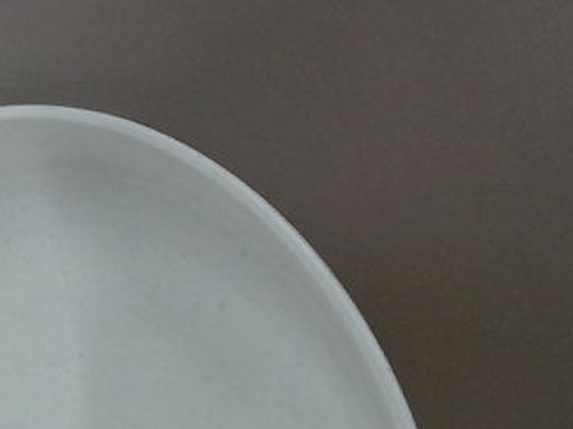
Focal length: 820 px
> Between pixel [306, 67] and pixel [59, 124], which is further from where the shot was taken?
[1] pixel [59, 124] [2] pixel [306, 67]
2
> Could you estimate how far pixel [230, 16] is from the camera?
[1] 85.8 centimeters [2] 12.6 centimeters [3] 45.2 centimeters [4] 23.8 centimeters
4
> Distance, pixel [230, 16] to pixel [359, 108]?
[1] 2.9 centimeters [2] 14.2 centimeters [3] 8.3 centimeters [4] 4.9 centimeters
4
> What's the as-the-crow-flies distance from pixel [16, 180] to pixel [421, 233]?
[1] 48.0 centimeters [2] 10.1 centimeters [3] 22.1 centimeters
2
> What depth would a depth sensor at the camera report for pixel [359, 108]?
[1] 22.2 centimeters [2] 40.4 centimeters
1
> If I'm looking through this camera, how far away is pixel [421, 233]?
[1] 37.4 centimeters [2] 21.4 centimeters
2
